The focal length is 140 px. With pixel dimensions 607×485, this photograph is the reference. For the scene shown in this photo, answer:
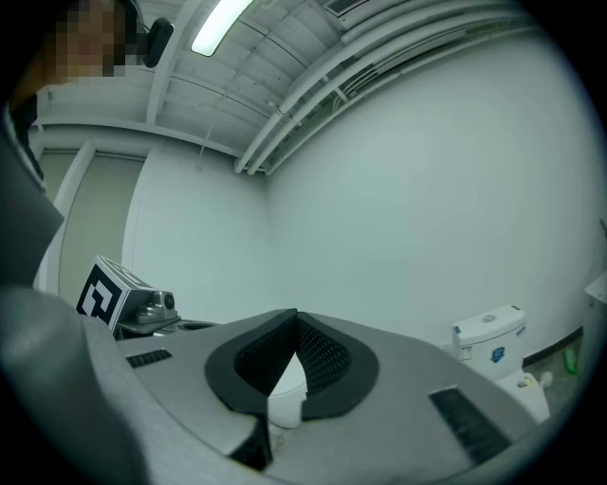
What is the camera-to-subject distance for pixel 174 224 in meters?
1.014

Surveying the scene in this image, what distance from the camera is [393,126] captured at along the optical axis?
811 millimetres

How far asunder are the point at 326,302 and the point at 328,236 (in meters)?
0.574

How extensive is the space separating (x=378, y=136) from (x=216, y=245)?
1685mm

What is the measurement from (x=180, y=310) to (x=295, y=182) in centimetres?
161.1

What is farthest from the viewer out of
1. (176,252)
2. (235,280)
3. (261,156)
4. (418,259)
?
(261,156)

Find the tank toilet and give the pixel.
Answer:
(488, 334)

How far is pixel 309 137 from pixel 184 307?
6.657 ft

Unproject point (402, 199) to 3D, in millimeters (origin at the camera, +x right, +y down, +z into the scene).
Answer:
(680, -276, 813)

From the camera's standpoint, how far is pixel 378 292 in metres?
0.893

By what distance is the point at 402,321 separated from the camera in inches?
29.93

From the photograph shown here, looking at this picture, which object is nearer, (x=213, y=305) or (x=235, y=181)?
(x=213, y=305)

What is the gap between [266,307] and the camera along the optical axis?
1.369m

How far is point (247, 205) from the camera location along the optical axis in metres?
1.610

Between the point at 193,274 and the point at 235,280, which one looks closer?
the point at 193,274

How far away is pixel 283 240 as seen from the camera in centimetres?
158.9

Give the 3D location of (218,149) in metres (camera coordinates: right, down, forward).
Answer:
(-0.955, -1.078, 1.378)

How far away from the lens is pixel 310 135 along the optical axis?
51.13 inches
